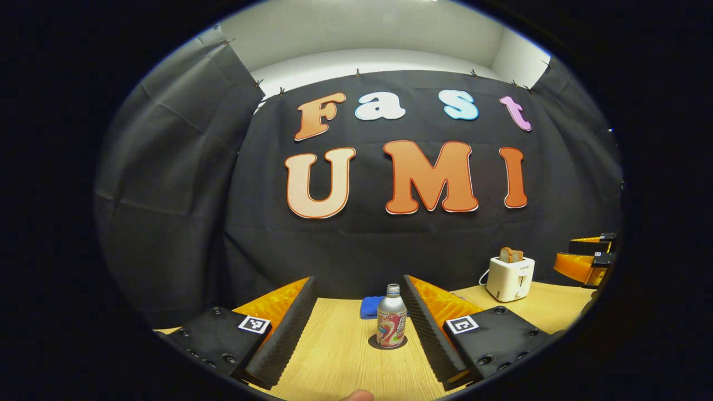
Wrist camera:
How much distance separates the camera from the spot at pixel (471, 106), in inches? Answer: 23.2 inches
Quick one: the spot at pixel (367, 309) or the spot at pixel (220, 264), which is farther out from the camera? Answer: the spot at pixel (220, 264)
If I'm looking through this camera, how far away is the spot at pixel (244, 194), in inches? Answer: 28.5 inches
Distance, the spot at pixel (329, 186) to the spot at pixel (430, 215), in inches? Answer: 15.1 inches
